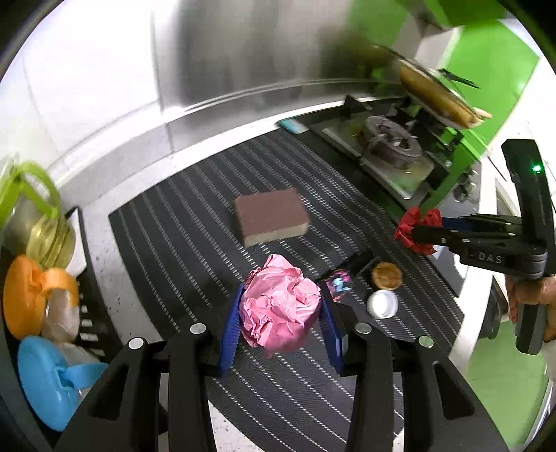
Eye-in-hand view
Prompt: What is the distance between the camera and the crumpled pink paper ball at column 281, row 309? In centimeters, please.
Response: 9.4 centimeters

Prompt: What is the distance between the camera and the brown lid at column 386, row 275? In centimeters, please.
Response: 21.5 centimeters

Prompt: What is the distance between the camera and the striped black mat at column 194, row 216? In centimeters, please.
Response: 23.2 centimeters

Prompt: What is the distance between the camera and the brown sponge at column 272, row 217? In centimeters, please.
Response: 21.6 centimeters

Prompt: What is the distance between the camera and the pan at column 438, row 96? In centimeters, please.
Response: 34.5 centimeters

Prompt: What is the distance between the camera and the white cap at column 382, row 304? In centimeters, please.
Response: 20.0 centimeters

